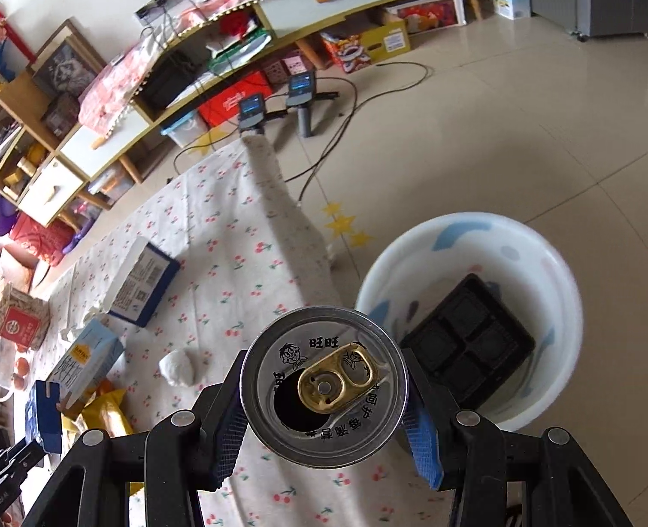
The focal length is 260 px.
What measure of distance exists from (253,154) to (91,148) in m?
1.026

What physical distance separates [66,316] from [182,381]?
43.0cm

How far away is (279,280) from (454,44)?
1.261m

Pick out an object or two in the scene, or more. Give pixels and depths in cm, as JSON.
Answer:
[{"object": "drink can", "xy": [324, 383], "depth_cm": 8.4}, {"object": "black tray", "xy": [467, 345], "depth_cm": 32.4}, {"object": "white bin", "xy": [553, 278], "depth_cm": 22.5}]

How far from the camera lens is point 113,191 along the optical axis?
3.800ft

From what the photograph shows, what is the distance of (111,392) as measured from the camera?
0.891 feet

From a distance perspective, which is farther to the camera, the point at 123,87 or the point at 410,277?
the point at 123,87

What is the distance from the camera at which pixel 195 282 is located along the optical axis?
32.8cm

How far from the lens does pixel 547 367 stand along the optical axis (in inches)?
8.84

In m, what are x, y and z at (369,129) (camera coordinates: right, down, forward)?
(0.134, -0.396, 0.846)

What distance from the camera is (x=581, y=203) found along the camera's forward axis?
0.525m

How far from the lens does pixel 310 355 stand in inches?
3.58

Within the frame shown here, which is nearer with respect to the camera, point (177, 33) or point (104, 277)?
point (104, 277)

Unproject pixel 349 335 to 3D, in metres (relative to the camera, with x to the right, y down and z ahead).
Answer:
(0.008, 0.022, 0.091)

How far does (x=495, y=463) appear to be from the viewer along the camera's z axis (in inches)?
2.08

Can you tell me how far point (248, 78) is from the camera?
3.423ft

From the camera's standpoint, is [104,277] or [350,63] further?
[350,63]

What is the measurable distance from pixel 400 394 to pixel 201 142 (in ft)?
4.292
